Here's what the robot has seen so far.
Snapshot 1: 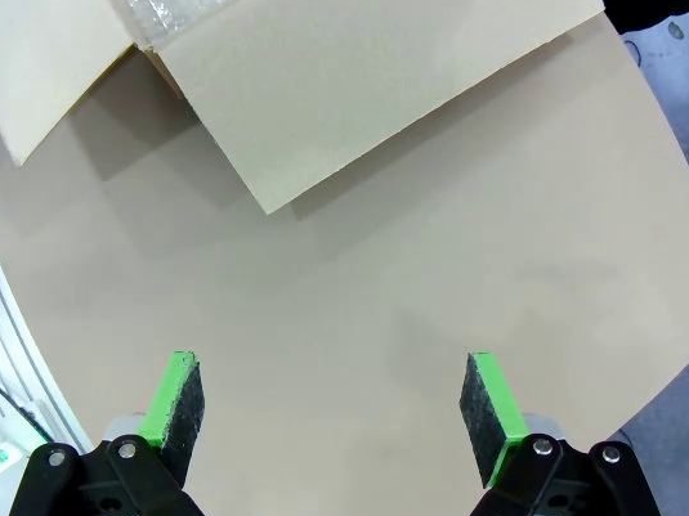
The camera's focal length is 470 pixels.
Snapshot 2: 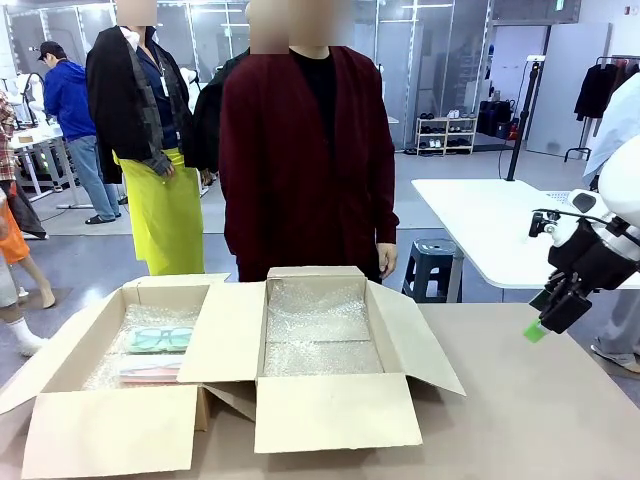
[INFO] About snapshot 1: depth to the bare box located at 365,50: 258 mm
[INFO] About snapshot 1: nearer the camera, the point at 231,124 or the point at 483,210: the point at 231,124
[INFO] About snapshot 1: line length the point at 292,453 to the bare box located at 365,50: 293 mm
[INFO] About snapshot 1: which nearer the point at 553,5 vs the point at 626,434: the point at 553,5
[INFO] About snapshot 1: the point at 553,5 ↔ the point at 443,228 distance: 184 mm
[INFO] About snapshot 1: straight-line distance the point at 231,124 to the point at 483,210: 190 mm
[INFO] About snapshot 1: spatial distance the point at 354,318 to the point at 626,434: 1243 mm
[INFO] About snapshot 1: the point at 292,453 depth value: 345 mm
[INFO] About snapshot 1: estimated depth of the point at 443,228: 338 mm
